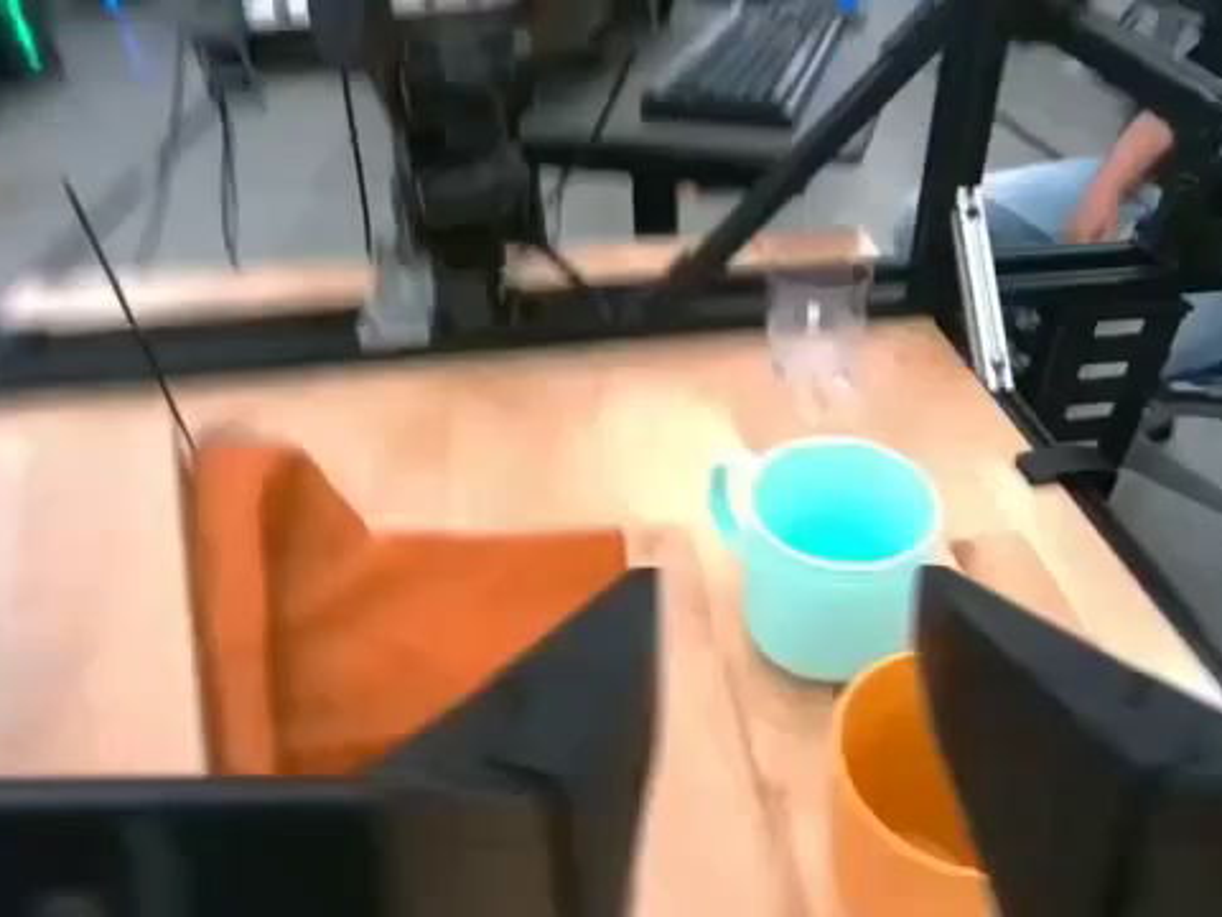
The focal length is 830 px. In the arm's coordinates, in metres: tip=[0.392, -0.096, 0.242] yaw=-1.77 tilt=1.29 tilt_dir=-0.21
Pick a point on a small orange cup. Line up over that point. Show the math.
Small orange cup: at (899, 762)
Going straight down, the gripper lands: below the picture
Gap right in the picture ≈ 0.059 m
Gap up in the picture ≈ 0.101 m
Picture right, in the arm's axes = (cos(yaw), sin(yaw)) = (cos(-1.77), sin(-1.77)) = (-0.198, -0.980)
Picture up, in the arm's axes = (-sin(yaw), cos(yaw)) = (0.980, -0.198)
Move = gap right × picture right + gap up × picture up = 0.059 × (-0.198, -0.980) + 0.101 × (0.980, -0.198) = (0.087, -0.078) m
Goal = tip + move = (0.392, -0.096) + (0.087, -0.078) = (0.479, -0.174) m
Distance to move = √(0.087² + (-0.078)²) = 0.117 m
Lined up already (within 0.02 m)? 0.117 ≥ 0.02, so no
